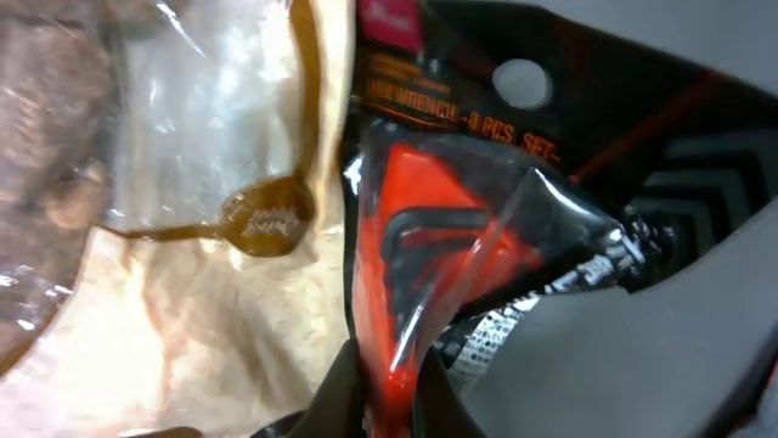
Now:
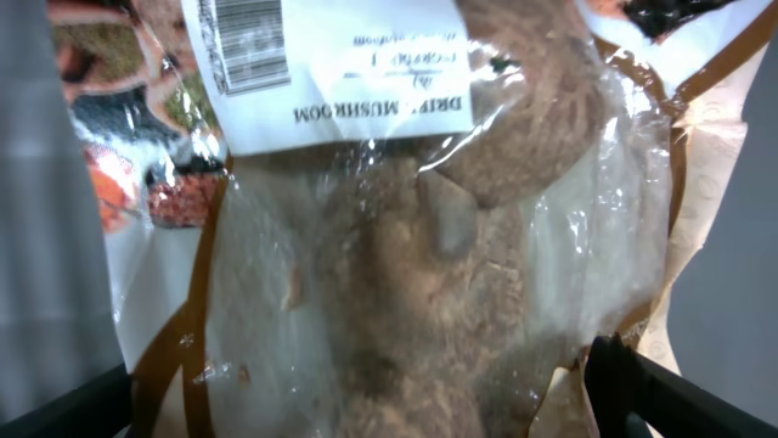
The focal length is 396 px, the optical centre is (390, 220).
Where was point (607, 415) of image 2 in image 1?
on the gripper
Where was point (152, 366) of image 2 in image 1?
on the gripper
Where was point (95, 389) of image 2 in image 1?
on the gripper
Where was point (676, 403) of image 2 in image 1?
on the gripper
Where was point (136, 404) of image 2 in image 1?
on the gripper
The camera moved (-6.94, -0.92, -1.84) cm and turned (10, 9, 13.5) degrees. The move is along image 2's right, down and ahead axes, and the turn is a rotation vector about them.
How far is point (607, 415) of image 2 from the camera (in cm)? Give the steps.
Match in image 1: it moves with the camera, so can't triangulate
Estimated depth ≈ 8.6 cm
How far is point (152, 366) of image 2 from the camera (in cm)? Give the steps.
Match in image 1: it moves with the camera, so can't triangulate
Estimated depth ≈ 8.1 cm
